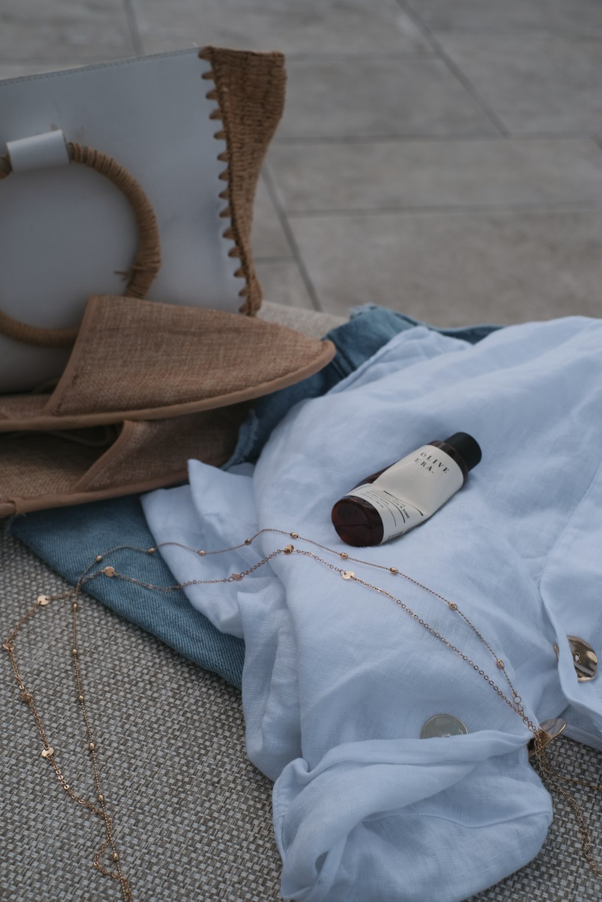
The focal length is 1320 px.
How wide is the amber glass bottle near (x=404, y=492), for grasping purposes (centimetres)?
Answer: about 4.3 cm
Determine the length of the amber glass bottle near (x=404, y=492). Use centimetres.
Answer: about 11.0 cm
